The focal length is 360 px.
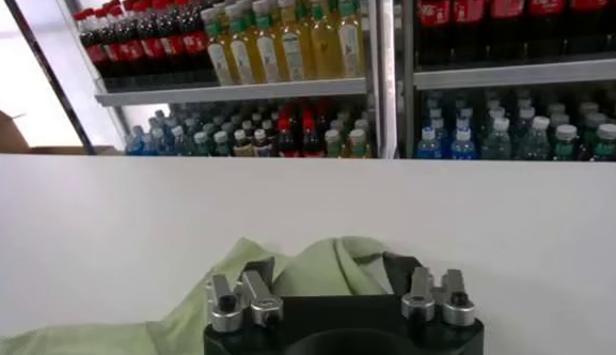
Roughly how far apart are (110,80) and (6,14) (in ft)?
4.70

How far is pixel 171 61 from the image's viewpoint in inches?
40.27

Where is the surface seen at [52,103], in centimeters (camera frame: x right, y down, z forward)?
(-156.3, -45.3, 224.2)

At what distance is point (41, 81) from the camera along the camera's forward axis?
85.76 inches

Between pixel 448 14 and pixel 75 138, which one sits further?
pixel 75 138

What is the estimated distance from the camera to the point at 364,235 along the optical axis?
0.28 m

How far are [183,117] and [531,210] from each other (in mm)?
1178

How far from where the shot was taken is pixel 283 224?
12.25 inches

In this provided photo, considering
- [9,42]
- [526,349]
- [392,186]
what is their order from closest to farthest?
1. [526,349]
2. [392,186]
3. [9,42]

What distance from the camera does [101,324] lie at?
9.98 inches

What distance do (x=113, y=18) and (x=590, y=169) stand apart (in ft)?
3.87

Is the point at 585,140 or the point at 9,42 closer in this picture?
the point at 585,140

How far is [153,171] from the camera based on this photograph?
44.6 cm

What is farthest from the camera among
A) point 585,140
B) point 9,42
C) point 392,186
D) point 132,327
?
point 9,42

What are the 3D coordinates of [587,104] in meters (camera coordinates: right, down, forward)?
(0.684, -0.179, 0.834)

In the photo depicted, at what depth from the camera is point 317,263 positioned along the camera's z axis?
10.51 inches

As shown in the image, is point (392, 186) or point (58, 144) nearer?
point (392, 186)

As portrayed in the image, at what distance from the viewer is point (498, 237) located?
9.86 inches

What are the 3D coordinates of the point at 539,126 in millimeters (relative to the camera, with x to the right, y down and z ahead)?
(524, -114, 776)

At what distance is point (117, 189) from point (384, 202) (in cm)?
31.1

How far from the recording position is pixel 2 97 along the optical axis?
2.35 metres

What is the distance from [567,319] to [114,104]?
4.193ft

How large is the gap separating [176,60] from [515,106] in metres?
0.93
